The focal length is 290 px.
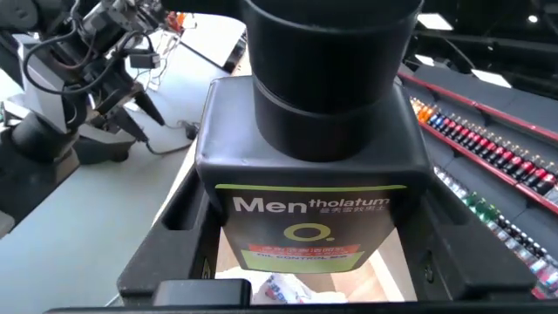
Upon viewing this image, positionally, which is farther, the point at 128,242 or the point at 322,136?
the point at 128,242

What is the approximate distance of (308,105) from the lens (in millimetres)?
63

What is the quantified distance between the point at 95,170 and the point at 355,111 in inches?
75.66

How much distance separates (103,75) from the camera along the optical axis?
0.482 meters

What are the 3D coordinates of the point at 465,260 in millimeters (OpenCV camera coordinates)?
(45, 26, 69)

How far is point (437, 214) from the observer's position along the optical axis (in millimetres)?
85

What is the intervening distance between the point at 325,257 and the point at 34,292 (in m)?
1.335

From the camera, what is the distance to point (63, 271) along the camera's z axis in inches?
44.06

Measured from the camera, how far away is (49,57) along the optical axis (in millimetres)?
470

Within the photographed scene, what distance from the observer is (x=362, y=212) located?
0.092 m

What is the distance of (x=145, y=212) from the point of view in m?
1.627

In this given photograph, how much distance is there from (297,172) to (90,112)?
1.846 feet

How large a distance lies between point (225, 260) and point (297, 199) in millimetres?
624

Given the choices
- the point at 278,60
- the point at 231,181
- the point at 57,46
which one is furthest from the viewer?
the point at 57,46

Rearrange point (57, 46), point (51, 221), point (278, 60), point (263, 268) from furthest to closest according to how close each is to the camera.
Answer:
point (51, 221), point (57, 46), point (263, 268), point (278, 60)

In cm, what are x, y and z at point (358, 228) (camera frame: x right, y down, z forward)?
(2.8, 2.6, 10.1)

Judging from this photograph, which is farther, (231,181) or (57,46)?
(57,46)

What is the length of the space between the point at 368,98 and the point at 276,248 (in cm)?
7.6

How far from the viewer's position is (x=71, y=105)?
1.634ft

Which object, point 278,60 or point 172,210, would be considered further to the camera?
point 172,210

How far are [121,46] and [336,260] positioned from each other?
1.719ft

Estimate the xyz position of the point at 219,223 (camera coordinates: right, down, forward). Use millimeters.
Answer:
(-21, 24, 100)

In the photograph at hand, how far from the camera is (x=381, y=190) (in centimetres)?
8.2
